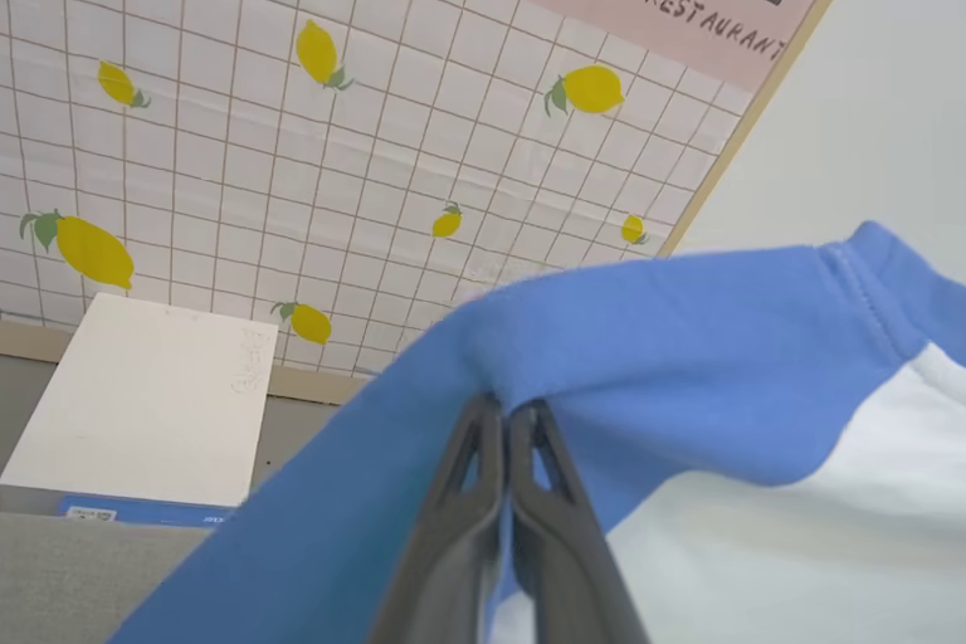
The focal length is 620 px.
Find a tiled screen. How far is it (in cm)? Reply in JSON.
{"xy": [54, 103], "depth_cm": 58.6}
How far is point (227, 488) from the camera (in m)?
0.617
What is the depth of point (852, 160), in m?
0.925
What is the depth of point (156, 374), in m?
0.688
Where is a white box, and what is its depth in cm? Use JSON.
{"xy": [144, 399], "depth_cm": 65.7}
